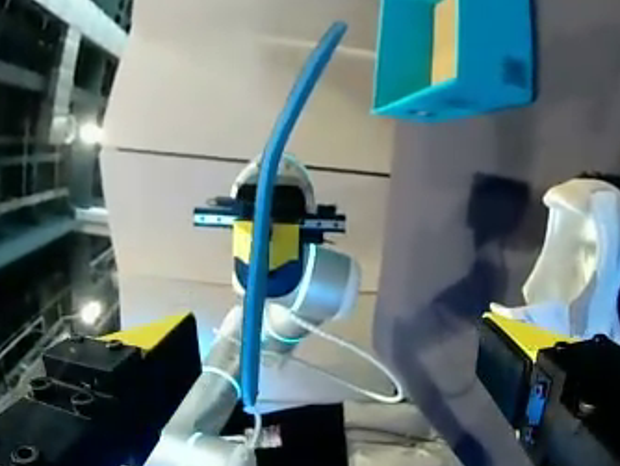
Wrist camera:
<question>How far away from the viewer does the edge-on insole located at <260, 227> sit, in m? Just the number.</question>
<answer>0.223</answer>
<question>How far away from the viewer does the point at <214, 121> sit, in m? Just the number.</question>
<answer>1.736</answer>
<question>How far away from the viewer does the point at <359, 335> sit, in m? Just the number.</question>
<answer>2.233</answer>
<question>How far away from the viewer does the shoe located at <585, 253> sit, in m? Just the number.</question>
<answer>0.342</answer>
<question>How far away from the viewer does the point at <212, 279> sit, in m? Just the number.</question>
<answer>2.128</answer>
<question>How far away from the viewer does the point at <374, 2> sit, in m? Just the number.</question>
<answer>1.740</answer>
